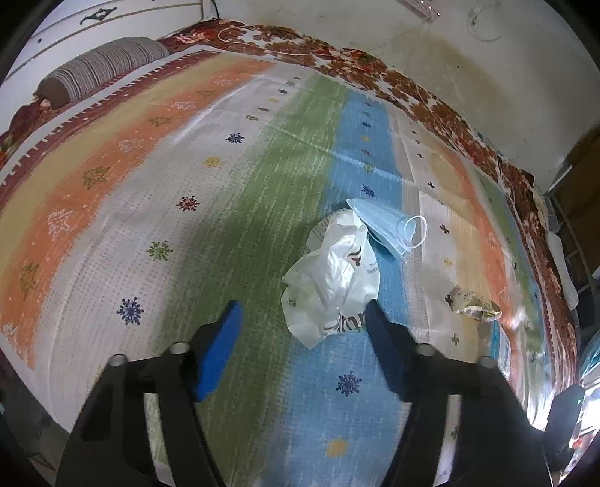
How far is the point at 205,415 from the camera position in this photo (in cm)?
12.0

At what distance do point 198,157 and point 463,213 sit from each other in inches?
18.19

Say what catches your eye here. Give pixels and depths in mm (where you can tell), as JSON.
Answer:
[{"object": "blue face mask", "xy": [386, 229], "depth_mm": 230}, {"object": "crumpled snack wrapper", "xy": [476, 304], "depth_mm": 244}, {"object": "striped bedspread", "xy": [188, 157], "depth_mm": 230}, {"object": "crumpled white plastic bag", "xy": [334, 285]}]

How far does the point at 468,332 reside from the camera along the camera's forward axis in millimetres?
235

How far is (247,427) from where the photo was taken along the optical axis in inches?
4.88

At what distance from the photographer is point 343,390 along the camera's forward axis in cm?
16.3

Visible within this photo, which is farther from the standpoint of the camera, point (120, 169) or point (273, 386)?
point (120, 169)

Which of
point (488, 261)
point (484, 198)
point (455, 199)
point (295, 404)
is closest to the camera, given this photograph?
point (295, 404)

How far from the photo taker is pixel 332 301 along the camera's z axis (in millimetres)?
158

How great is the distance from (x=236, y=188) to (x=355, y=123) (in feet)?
1.051

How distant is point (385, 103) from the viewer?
1.869 feet

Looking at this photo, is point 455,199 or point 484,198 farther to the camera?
point 484,198

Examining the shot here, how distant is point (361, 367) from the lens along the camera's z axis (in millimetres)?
176

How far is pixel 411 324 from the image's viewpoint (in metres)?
0.213

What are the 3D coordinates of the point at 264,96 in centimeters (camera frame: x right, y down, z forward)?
(-7.4, -28.8, 36.6)

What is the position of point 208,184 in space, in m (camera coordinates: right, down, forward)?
(-0.099, -0.066, 0.220)

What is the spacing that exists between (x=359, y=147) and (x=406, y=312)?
280 mm

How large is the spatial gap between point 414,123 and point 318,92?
1.056ft
